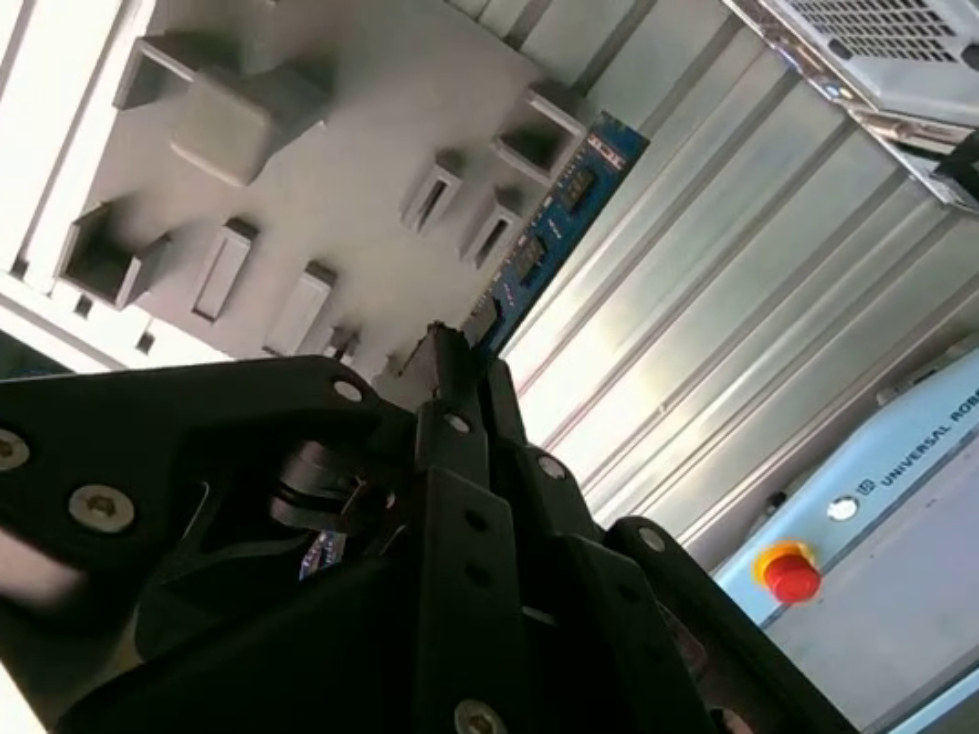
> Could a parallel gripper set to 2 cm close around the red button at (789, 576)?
nope
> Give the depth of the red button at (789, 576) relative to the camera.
about 42.1 cm
